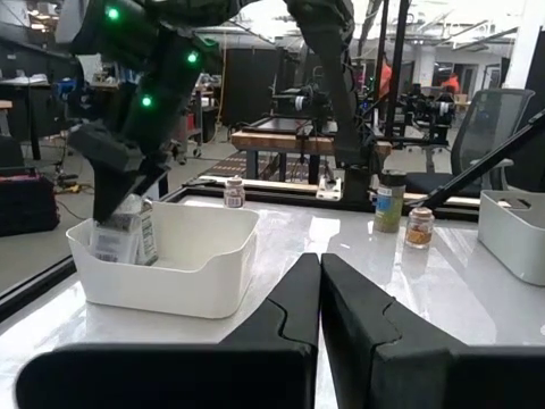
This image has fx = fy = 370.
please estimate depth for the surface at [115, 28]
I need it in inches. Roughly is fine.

12 in

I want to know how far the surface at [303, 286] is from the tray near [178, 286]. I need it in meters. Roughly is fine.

0.32 m

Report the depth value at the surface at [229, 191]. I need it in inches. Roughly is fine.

28 in

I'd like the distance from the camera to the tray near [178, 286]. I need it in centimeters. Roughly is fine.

38 cm

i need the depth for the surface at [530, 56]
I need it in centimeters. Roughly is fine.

350 cm

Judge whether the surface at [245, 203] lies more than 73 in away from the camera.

no

